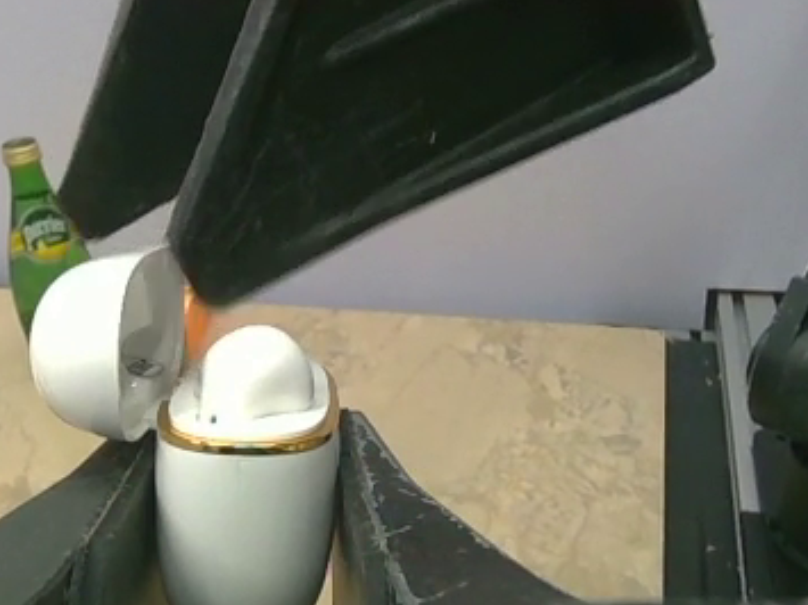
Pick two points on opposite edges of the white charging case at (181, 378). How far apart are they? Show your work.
Actual span: about 4.9 cm
Opposite edges: (107, 257), (315, 597)
Span in the image = sqrt((315 - 107)^2 + (597 - 257)^2) = 399 px
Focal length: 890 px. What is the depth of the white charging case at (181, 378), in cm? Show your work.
Depth = focal length * actual span / span in the image = 890 * 4.9 / 399 = 10.9 cm
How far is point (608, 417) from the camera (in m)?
0.583
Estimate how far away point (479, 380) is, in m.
0.639
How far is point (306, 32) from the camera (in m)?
0.115
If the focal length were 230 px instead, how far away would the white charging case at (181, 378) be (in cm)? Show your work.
Depth = focal length * actual span / span in the image = 230 * 4.9 / 399 = 2.8 cm
